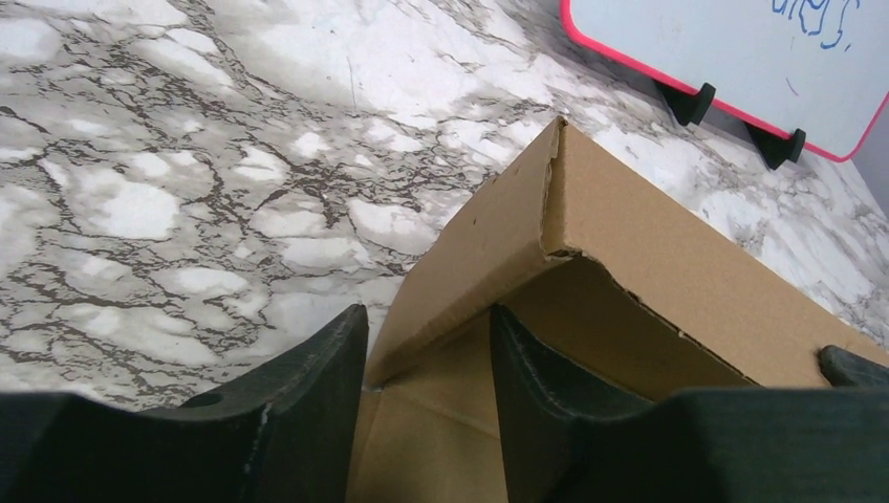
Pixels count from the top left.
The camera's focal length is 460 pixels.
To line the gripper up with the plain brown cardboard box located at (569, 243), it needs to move 3.4 centimetres to the right.
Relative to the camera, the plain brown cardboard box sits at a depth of 10.1 centimetres.
